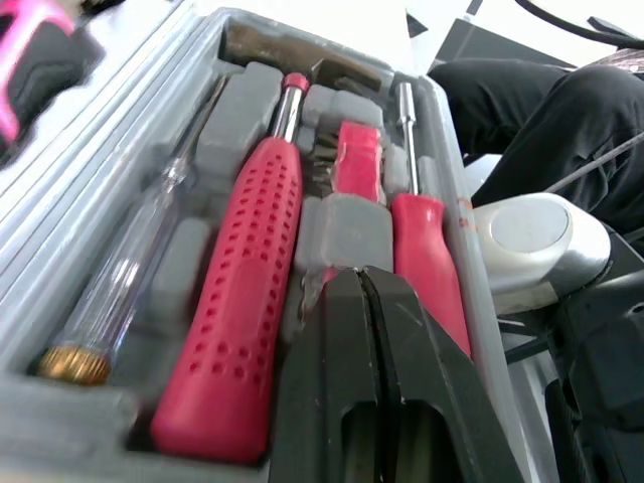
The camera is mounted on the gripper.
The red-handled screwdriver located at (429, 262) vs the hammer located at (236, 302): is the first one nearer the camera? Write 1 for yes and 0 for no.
0

